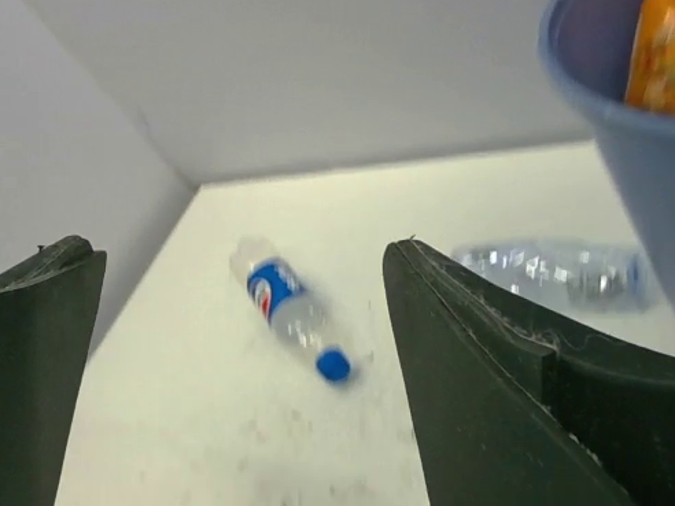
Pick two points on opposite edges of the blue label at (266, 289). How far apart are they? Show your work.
Actual size ≈ 5.4 cm
Opposite edges: (254, 302), (289, 269)
Apparent size = √((289 - 254)² + (302 - 269)²) = 48 px
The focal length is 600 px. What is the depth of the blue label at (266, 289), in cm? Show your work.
Depth = focal length × actual size / apparent size = 600 × 5.4 / 48 = 67.5 cm
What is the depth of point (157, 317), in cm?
84.2
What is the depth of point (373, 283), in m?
0.654
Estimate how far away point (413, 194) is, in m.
0.722
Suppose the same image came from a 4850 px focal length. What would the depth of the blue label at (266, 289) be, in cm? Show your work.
Depth = focal length × actual size / apparent size = 4850 × 5.4 / 48 = 545.6 cm
